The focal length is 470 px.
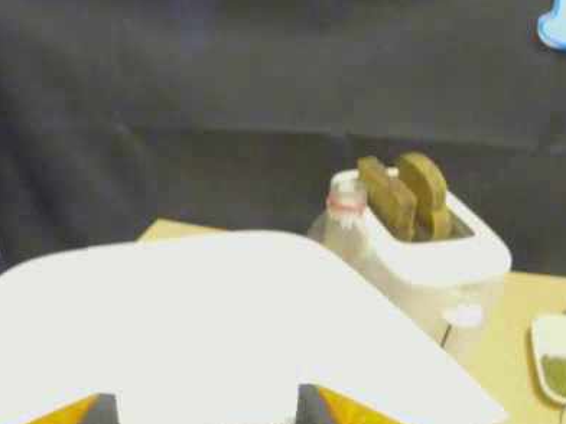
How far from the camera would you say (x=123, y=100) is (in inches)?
25.94

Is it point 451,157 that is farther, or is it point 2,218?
point 2,218

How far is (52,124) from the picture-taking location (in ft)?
2.268

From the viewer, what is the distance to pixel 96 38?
0.613 metres

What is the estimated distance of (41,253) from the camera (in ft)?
2.742

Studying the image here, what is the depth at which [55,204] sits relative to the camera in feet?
2.536

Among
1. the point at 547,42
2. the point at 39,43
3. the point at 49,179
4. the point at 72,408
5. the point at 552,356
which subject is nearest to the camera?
the point at 72,408

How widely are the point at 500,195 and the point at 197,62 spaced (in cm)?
51.7

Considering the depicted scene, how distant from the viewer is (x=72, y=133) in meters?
0.696

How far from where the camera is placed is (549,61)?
559 mm

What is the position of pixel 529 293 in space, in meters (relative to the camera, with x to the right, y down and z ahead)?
(0.389, 0.142, 0.640)

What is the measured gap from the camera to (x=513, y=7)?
20.93 inches

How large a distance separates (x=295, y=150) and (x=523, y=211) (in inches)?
15.42

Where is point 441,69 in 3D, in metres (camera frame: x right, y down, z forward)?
(0.228, -0.221, 0.595)

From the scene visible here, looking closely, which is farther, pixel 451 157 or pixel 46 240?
pixel 46 240

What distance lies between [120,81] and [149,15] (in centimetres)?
12.5

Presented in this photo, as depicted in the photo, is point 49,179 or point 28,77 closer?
point 28,77

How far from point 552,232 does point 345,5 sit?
53.2 cm

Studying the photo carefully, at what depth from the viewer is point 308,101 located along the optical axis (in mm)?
637

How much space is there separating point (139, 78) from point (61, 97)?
148 millimetres

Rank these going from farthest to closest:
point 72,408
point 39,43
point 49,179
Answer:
point 49,179, point 39,43, point 72,408

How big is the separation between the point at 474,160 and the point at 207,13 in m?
0.459

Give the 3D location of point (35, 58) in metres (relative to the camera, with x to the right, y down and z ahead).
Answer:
(-0.394, -0.288, 0.634)
